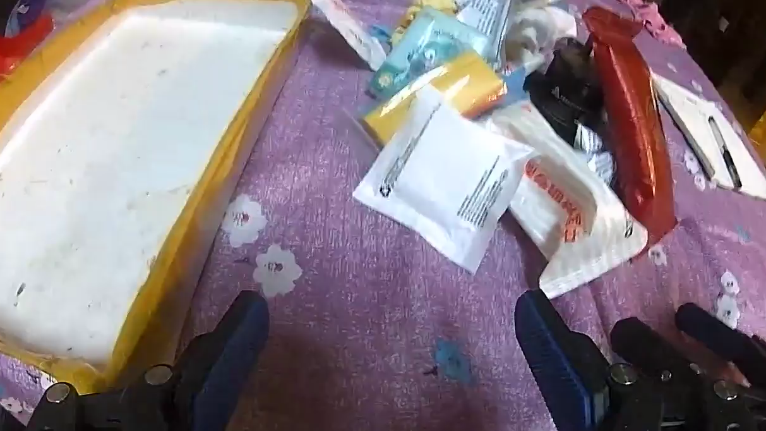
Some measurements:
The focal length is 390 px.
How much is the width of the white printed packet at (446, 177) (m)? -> Close to 0.070 metres.
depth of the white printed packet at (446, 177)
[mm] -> I'd say 197 millimetres.
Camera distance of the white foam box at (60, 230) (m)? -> 0.145 metres.
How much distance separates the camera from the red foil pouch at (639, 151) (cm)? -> About 20.8 centimetres from the camera.
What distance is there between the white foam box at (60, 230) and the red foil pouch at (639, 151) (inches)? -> 13.1 inches
